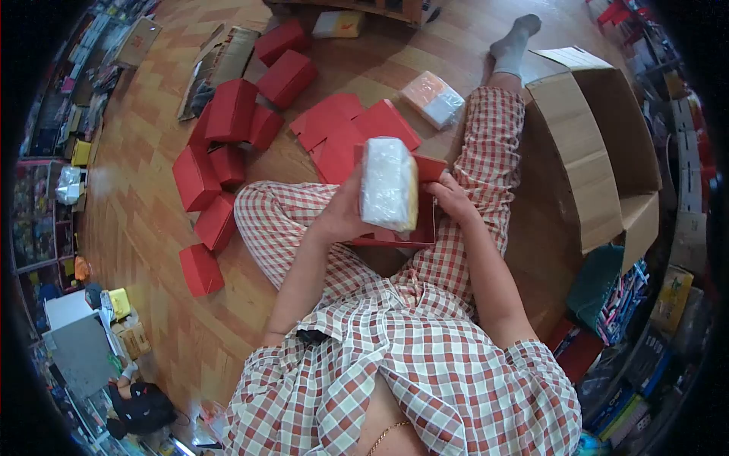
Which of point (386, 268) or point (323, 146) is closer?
point (323, 146)

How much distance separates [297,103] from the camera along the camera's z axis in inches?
21.89

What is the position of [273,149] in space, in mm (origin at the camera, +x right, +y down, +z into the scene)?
(-258, -225, 576)

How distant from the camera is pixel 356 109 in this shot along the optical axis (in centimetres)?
52.7

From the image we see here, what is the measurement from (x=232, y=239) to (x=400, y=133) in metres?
0.581

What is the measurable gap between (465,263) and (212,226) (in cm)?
63.2

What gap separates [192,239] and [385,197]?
748 millimetres

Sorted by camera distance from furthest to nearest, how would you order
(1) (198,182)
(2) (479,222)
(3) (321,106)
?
(3) (321,106)
(1) (198,182)
(2) (479,222)

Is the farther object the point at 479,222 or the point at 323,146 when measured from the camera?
the point at 323,146

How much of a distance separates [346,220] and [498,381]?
0.255 meters

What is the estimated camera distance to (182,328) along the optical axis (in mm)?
696

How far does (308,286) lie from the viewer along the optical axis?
327mm

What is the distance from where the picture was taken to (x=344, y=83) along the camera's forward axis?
53.6 centimetres

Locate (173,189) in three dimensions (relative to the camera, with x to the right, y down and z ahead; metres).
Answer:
(-0.726, -0.156, 0.635)

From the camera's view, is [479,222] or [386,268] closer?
[479,222]

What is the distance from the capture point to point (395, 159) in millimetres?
243

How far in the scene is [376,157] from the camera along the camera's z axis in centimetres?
24.5

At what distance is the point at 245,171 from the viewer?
1.914ft

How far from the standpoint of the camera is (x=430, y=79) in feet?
1.557

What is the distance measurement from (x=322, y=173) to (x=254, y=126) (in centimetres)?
22.4

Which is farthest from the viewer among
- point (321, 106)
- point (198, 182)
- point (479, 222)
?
point (321, 106)

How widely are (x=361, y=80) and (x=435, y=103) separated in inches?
8.29

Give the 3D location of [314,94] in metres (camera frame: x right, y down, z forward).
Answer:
(-0.147, -0.373, 0.547)
